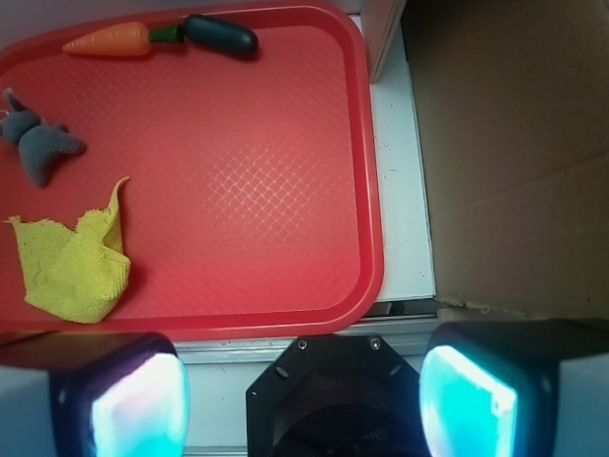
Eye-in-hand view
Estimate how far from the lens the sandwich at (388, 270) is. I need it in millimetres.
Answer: can't see any sandwich
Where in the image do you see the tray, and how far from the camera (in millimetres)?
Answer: (288, 201), 288 mm
